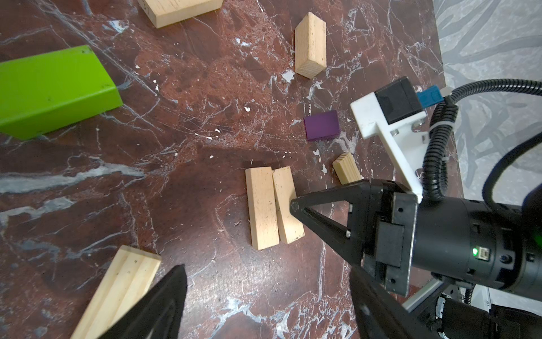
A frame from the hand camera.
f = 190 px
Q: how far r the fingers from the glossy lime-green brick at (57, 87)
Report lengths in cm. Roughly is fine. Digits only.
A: 16
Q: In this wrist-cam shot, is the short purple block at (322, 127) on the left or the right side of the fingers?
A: right
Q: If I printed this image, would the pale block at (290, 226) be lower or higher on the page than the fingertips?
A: higher
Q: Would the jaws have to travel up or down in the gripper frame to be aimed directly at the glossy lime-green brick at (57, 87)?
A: up
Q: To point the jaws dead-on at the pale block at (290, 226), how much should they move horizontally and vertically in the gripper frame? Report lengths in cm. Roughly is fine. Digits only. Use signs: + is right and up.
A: [2, -5]
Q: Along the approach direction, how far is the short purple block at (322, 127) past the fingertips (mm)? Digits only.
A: 177
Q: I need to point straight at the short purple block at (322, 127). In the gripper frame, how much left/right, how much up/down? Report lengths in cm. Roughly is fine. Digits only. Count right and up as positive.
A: [7, 2]
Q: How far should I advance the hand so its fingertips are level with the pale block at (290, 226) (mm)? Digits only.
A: 94
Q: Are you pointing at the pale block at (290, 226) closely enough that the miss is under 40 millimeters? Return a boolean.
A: false
